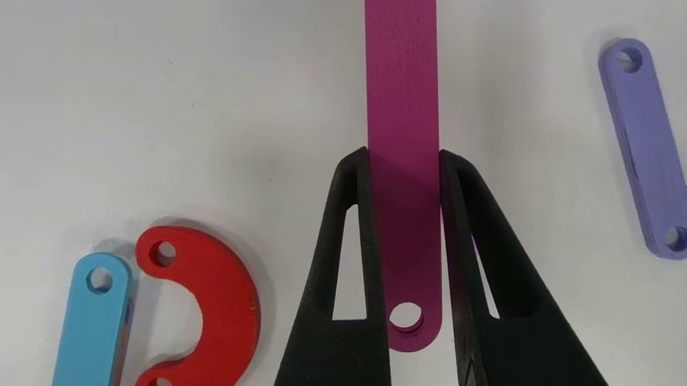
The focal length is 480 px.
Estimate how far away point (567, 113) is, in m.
0.193
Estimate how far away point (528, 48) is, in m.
0.193
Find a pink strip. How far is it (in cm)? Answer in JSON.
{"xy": [399, 71], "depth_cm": 12.2}
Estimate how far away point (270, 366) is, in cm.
18.7
